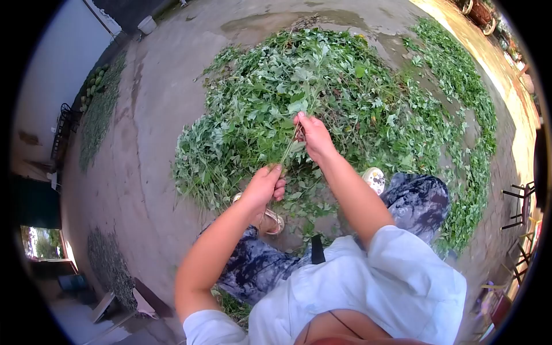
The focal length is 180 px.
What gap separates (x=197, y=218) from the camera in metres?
0.859

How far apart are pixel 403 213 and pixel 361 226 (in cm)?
12.3

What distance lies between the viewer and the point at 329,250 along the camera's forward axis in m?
0.395

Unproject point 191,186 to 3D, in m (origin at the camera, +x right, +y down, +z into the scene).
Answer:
(-0.432, 0.090, 0.784)

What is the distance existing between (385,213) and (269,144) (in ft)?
1.455

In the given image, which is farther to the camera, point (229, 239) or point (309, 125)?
point (309, 125)

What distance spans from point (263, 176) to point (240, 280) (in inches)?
9.74

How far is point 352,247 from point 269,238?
0.478 m

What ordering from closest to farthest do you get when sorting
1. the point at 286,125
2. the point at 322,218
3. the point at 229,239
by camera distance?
1. the point at 229,239
2. the point at 286,125
3. the point at 322,218

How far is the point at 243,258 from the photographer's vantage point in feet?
1.187

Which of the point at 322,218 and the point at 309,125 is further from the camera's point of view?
the point at 322,218

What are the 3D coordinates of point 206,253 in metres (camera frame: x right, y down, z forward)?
(-0.121, 0.141, 0.250)

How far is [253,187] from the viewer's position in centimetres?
31.7

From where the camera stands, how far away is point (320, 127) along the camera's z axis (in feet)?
1.157

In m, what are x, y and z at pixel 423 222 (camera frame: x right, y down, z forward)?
(0.313, 0.117, 0.273)

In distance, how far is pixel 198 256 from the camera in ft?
0.788

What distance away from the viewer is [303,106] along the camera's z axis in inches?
14.88

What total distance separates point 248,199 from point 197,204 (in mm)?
673

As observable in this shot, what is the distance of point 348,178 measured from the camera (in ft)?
1.083

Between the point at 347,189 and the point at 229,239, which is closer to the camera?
the point at 229,239

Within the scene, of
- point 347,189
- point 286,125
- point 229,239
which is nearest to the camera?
point 229,239

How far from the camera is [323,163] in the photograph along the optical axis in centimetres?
36.1

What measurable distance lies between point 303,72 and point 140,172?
1.254 meters
